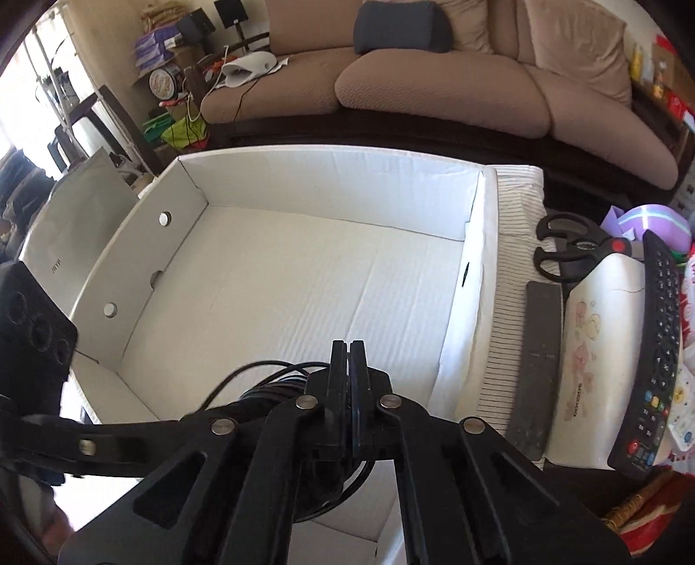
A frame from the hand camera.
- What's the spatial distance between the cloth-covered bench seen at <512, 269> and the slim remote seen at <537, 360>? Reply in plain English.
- Somewhere around 10.2 centimetres.
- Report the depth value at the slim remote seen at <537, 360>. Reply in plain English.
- Estimated at 18.7 centimetres.
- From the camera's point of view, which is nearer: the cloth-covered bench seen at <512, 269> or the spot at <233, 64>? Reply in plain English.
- The cloth-covered bench seen at <512, 269> is closest.
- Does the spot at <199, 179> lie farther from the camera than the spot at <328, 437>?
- yes
